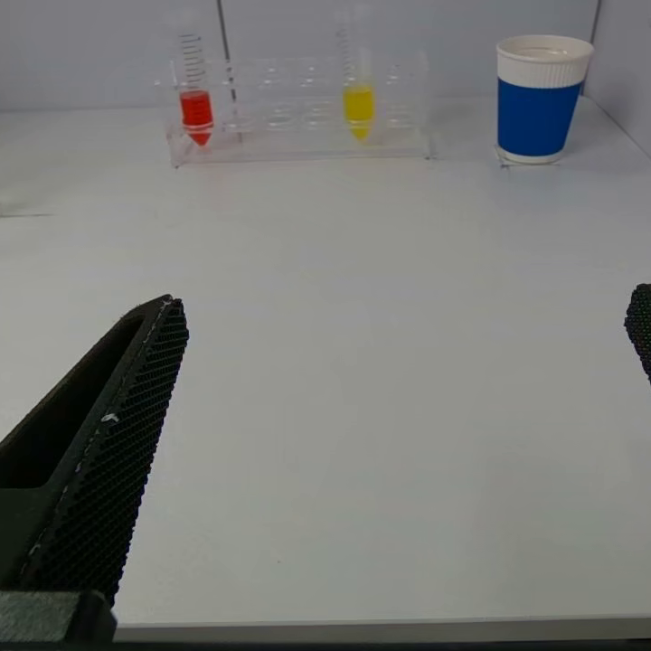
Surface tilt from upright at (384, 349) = 90 degrees
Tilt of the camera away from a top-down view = 52 degrees
